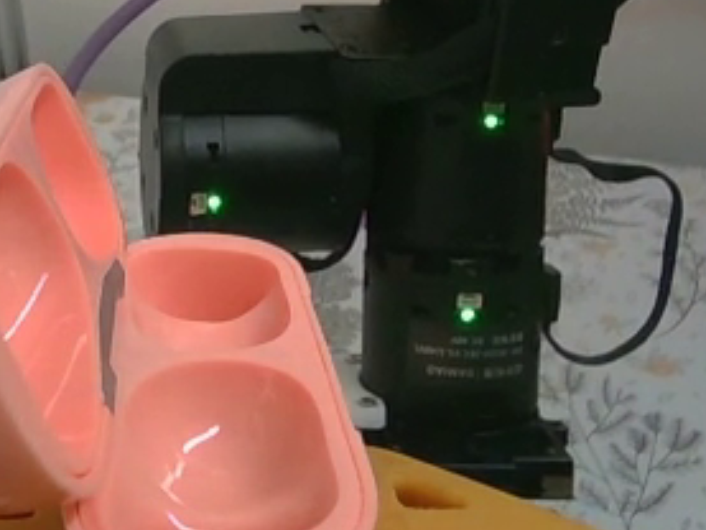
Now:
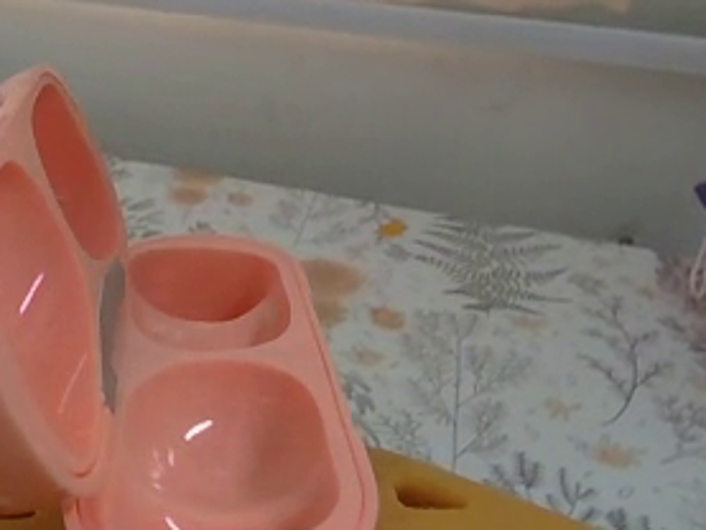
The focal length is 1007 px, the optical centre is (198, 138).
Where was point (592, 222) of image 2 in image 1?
[691, 148]
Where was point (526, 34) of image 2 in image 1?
out of view
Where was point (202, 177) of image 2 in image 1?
hidden
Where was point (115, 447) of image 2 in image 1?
moved
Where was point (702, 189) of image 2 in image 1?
out of view
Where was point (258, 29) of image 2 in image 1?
out of view
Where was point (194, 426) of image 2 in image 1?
moved
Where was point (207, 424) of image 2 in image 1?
moved
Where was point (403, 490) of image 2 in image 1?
on the gripper
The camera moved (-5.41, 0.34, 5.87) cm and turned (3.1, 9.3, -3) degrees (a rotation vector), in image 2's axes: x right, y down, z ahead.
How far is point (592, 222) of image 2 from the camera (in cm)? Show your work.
Match in image 1: (691, 148)
Lens distortion: small
Corrected for the turn = (691, 148) rotated by (-3.1, -9.3, 3) degrees = (500, 221)
Parallax in x = 500 − 592 = -92 px
Pixels from centre = 500 − 198 = 302 px
Depth = (focal length × move right − pixels from centre × move ahead) ÷ parallax = (1007 × (-5.41) − 302 × 5.87) ÷ (-92) = (-5447.87 − 1772.74) ÷ (-92) = -7220.61 ÷ (-92) = 78.5 cm
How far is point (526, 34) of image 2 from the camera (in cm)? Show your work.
Match in image 1: out of view, so can't triangulate
Estimated depth ≈ 75.0 cm
